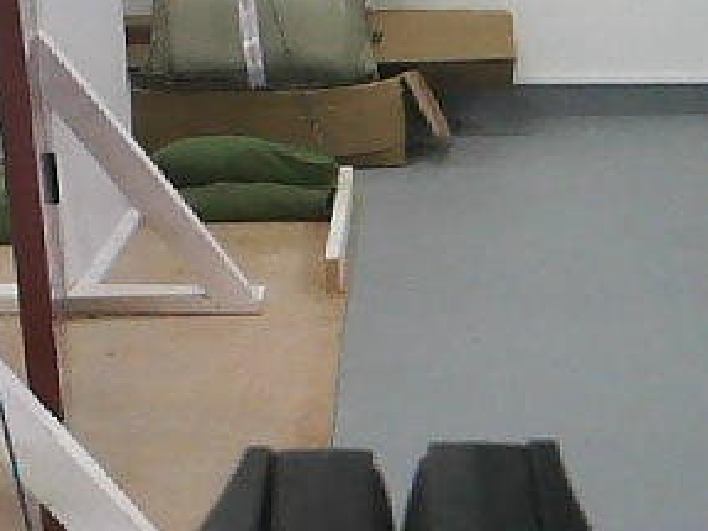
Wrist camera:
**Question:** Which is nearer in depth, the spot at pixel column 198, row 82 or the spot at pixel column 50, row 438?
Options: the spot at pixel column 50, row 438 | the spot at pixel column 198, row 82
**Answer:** the spot at pixel column 50, row 438

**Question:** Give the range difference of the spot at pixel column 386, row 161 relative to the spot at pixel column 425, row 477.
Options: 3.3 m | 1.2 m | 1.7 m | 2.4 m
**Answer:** 3.3 m

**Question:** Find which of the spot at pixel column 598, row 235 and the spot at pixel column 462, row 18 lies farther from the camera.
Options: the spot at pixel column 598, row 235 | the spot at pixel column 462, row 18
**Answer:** the spot at pixel column 462, row 18

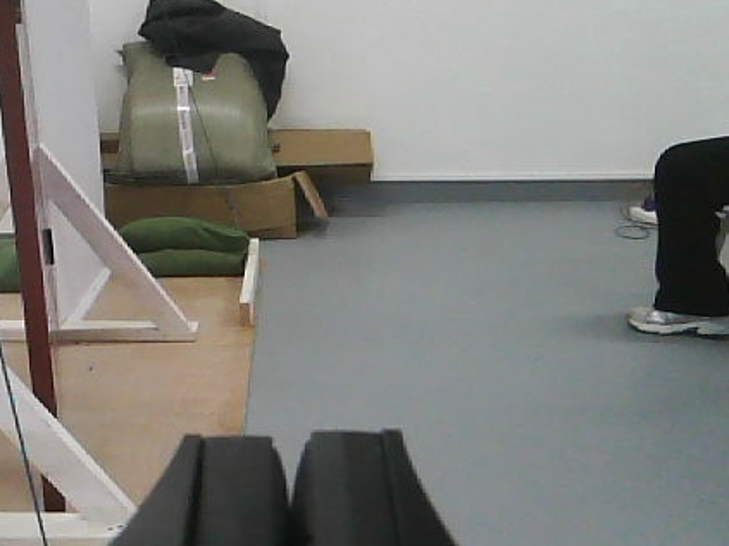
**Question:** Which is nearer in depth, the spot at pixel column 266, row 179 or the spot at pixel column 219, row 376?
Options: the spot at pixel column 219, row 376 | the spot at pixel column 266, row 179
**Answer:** the spot at pixel column 219, row 376

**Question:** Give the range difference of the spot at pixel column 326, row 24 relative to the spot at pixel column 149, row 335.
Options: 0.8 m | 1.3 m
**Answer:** 1.3 m

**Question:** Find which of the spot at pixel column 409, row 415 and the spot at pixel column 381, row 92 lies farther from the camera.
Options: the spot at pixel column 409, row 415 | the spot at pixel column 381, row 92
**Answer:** the spot at pixel column 381, row 92

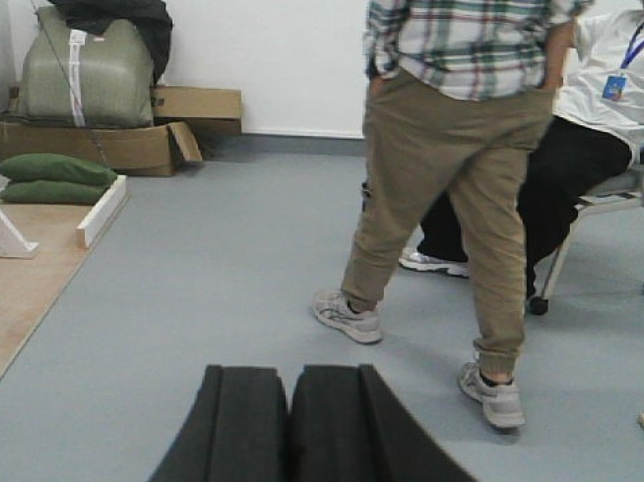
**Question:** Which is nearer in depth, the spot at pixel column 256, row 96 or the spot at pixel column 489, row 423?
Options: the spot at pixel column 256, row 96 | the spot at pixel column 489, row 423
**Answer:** the spot at pixel column 489, row 423

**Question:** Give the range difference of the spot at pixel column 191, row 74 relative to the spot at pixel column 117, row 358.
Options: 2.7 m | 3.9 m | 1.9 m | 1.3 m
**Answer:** 1.9 m

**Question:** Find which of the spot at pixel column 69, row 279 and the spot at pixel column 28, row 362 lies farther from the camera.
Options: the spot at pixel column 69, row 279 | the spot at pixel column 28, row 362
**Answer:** the spot at pixel column 69, row 279

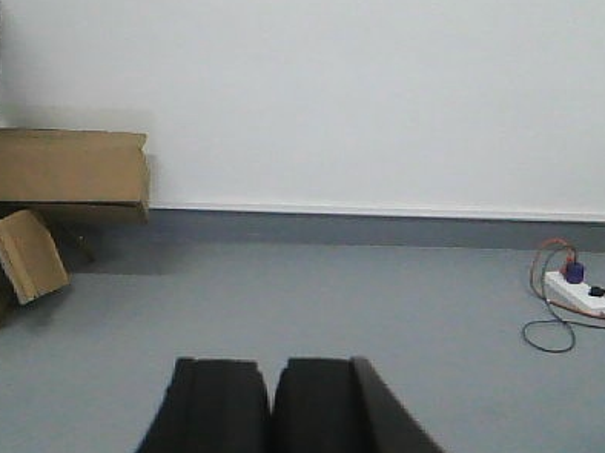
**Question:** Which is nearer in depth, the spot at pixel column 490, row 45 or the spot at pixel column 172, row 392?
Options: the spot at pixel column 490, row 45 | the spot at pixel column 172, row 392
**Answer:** the spot at pixel column 172, row 392

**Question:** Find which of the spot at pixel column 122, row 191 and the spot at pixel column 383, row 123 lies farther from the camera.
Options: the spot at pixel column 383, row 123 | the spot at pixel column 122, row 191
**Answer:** the spot at pixel column 383, row 123

